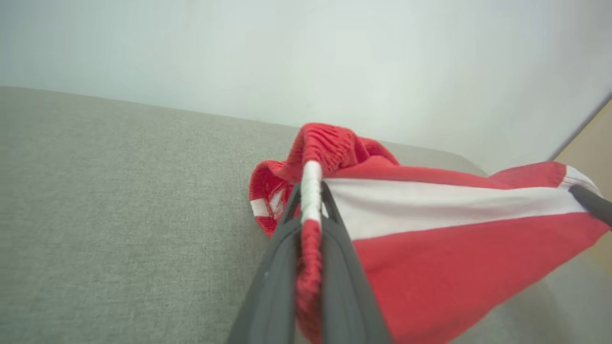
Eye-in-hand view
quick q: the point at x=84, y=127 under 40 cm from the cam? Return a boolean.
True
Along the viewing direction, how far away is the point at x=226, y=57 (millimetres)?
471 mm
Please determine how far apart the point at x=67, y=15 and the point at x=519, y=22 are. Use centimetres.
100.9 cm
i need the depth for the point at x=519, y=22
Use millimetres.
573 mm
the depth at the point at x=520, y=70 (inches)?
26.4 in
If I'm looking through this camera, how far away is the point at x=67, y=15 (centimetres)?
36.3 cm
